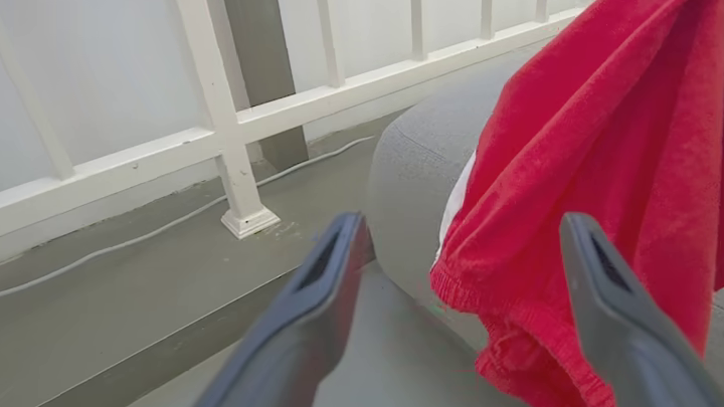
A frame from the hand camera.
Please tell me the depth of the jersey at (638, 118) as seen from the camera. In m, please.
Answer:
0.189 metres
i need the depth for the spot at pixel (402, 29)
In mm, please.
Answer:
1193 millimetres
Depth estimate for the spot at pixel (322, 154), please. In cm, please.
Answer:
106.0 centimetres
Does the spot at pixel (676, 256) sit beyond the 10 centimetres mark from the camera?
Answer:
Yep
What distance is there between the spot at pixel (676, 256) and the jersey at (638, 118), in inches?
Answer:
2.3 inches
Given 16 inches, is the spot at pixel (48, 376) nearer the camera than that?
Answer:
Nope
